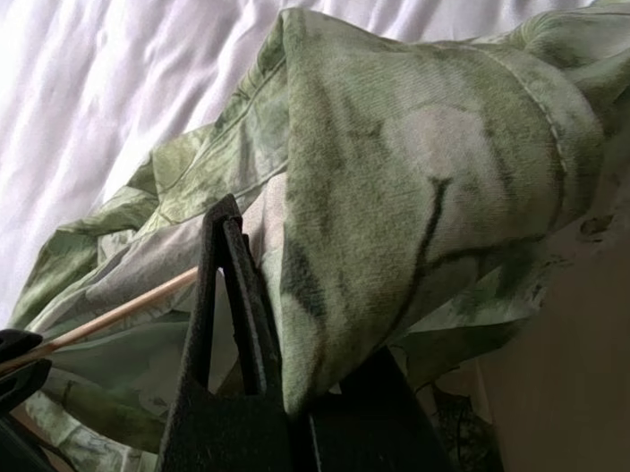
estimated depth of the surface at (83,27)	496 millimeters.
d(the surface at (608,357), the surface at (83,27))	470 millimeters.
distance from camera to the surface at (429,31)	375 millimeters.
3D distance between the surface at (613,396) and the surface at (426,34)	231 millimeters.
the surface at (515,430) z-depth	344 millimeters.
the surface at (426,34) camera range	375 millimeters.
